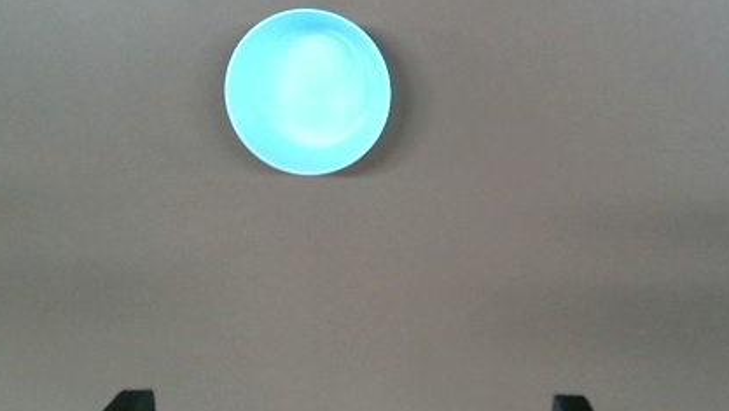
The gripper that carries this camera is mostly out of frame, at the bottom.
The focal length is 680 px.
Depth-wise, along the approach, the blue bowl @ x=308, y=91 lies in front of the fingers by 37 cm.
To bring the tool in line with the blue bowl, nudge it left.
